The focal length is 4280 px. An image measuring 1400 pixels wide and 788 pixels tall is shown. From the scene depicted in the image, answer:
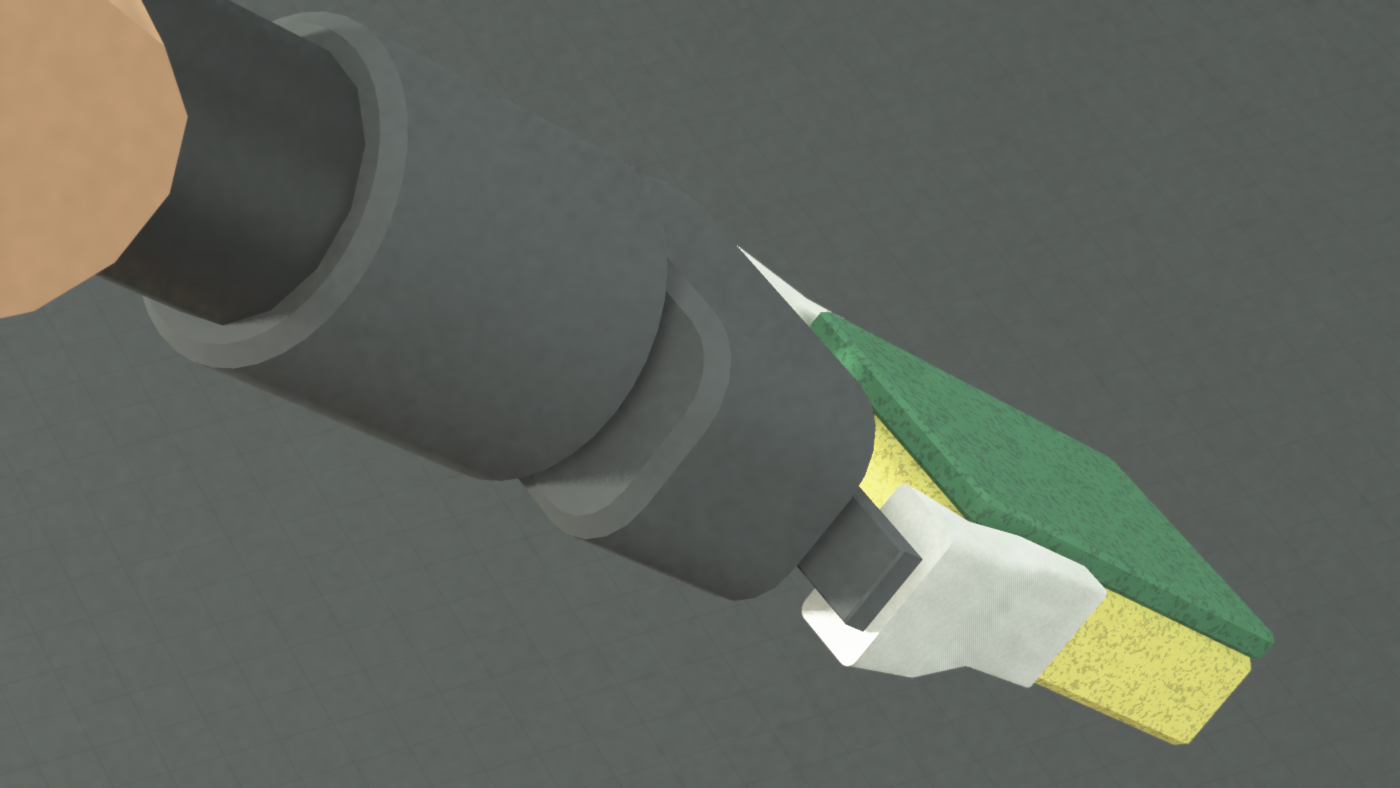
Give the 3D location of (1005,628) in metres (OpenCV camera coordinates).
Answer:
(0.054, 0.042, 0.763)

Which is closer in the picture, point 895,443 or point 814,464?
point 814,464

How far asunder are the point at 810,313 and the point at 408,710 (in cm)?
47.6

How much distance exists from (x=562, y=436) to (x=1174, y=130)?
82.0cm

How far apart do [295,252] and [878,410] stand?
164 millimetres

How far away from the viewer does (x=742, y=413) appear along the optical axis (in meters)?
0.70

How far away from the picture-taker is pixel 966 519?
76.5cm

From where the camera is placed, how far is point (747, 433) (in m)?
0.70

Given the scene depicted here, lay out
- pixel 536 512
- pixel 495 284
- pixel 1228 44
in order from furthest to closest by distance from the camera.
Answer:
1. pixel 1228 44
2. pixel 536 512
3. pixel 495 284

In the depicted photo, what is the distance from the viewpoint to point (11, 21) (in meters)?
0.59

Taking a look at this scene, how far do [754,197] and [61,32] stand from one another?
2.835ft

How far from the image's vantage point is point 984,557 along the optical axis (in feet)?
2.39

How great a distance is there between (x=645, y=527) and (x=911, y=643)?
57mm

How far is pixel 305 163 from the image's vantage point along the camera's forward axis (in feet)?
2.13

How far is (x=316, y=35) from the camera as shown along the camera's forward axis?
673mm

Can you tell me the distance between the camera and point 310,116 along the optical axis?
25.56 inches

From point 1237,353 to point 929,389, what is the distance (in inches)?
24.12

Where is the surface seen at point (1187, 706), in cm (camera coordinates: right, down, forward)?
(9.4, 6.0, 82.5)

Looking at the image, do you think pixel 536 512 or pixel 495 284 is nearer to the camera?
pixel 495 284

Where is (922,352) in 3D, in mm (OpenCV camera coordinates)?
(72, -14, 1394)

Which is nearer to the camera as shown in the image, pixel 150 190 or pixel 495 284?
pixel 150 190

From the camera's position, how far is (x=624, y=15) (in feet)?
4.99

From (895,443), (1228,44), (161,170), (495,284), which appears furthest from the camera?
(1228,44)
